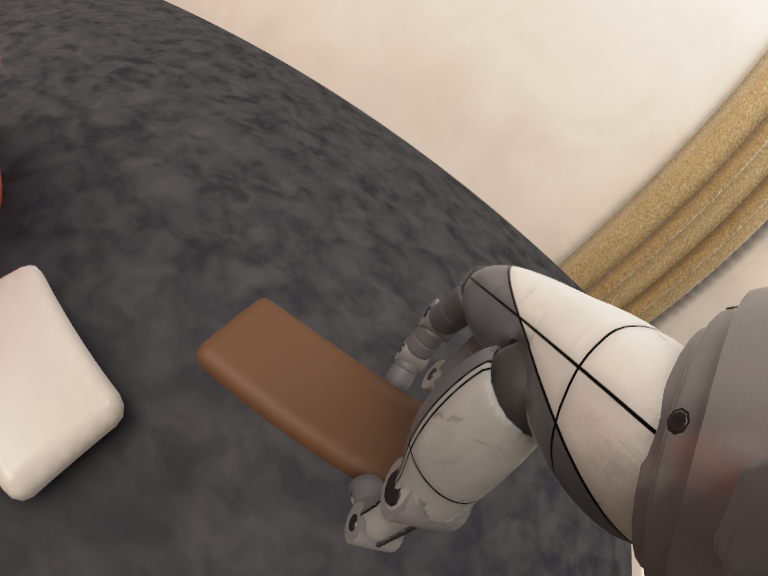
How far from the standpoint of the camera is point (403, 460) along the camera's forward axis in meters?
0.099

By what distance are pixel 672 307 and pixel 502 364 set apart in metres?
1.519

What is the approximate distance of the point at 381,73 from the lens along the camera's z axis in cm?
104.1

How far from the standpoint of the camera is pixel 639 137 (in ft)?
2.968

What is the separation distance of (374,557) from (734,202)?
140.5 centimetres

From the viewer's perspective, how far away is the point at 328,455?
15.1 centimetres

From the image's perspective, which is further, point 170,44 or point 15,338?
point 170,44

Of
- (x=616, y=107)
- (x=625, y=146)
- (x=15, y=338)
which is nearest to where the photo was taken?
(x=15, y=338)

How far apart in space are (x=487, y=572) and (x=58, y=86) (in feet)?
2.837

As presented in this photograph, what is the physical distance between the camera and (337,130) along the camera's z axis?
0.714 meters

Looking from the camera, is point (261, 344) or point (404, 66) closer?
point (261, 344)

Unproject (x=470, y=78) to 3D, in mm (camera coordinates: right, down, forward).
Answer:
(268, -648, 979)

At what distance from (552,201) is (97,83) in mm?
1272

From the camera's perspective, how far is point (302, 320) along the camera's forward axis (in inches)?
14.59

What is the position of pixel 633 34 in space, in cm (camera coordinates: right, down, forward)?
(75.3, -76.5, 72.7)

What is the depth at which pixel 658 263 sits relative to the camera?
40.13 inches

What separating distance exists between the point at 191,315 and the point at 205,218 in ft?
0.436

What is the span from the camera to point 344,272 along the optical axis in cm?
45.3

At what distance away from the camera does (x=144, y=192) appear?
34.5 cm

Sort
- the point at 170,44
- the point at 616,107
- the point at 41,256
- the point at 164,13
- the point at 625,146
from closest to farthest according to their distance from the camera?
1. the point at 41,256
2. the point at 170,44
3. the point at 164,13
4. the point at 616,107
5. the point at 625,146

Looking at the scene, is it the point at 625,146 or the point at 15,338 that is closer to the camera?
the point at 15,338

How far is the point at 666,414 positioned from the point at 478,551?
14.18 inches

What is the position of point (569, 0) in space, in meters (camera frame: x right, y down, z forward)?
(0.547, -0.847, 0.739)
